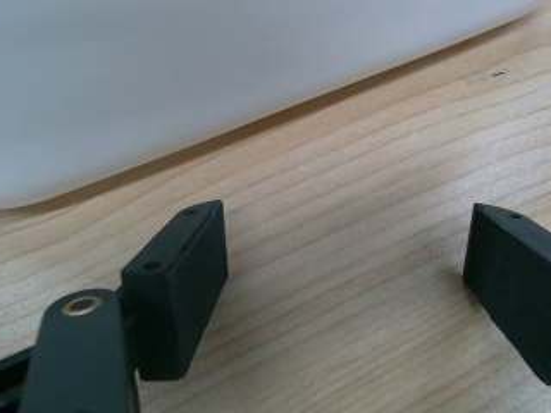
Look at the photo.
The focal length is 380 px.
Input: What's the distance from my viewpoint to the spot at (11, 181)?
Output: ~10.8 cm
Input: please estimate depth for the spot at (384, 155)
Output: ~12.4 cm
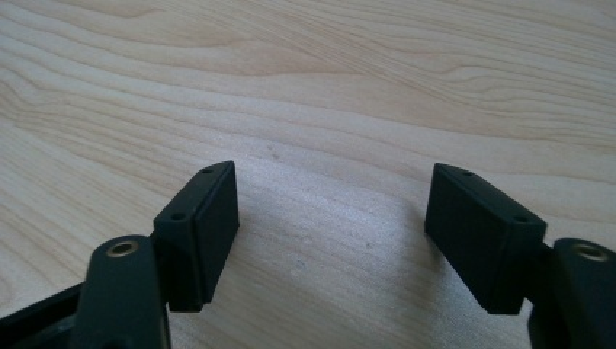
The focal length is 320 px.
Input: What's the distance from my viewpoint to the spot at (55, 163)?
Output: ~11.6 cm
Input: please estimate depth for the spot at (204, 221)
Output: ~6.6 cm
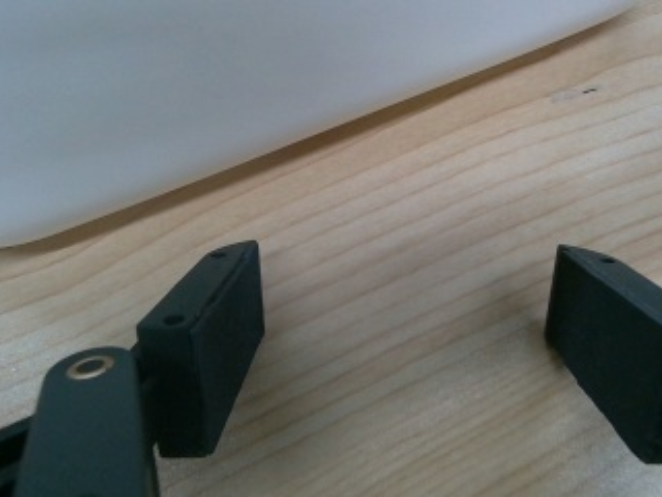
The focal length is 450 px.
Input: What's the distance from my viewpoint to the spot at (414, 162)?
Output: ~13.0 cm
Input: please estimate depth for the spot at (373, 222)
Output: ~12.1 cm
